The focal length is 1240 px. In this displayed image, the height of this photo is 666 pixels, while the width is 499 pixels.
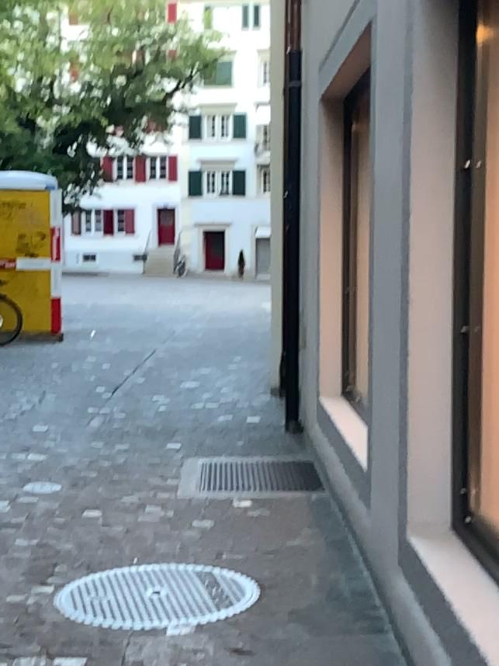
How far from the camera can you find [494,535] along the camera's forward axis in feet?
11.8

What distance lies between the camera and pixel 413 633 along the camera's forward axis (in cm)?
354

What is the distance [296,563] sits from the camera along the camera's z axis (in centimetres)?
474

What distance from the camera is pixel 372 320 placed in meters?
4.37

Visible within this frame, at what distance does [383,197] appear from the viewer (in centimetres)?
419

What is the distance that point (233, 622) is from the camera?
4.04 meters
